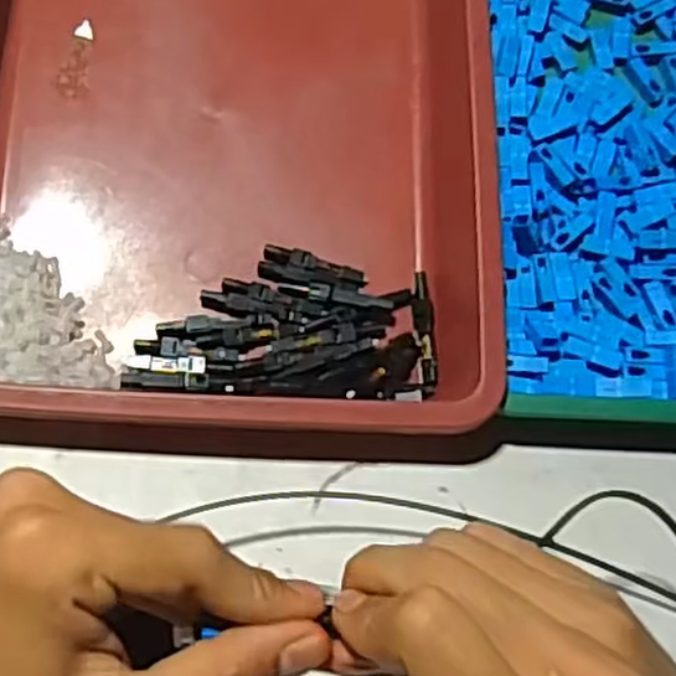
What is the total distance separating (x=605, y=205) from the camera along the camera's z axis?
1.499 ft

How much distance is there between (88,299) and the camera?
1.386ft

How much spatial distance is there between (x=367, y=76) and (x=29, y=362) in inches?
9.42

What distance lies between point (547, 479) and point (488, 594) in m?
0.20

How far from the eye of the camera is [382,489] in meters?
0.40

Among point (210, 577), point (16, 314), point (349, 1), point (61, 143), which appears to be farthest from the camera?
point (349, 1)

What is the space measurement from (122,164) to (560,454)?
0.852ft

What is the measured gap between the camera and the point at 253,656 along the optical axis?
0.772 ft

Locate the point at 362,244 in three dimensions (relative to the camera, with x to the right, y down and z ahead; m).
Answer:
(0.011, -0.048, 0.449)

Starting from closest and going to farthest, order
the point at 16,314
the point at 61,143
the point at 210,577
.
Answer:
the point at 210,577, the point at 16,314, the point at 61,143

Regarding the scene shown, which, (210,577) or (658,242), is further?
(658,242)

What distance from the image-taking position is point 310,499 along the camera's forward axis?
15.43 inches

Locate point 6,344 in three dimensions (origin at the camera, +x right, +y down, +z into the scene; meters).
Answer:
(-0.154, 0.003, 0.386)

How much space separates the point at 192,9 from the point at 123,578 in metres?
0.36

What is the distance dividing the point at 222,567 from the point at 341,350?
201 millimetres

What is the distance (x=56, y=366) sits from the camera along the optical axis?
39.7cm

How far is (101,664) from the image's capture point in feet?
0.74

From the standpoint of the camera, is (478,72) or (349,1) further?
(349,1)

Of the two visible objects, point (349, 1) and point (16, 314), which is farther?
point (349, 1)

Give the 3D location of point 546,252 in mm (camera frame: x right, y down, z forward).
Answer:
(99, -43, 446)

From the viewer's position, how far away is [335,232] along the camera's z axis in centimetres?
44.9

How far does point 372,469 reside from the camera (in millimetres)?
406

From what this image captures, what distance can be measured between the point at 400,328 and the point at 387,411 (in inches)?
2.59
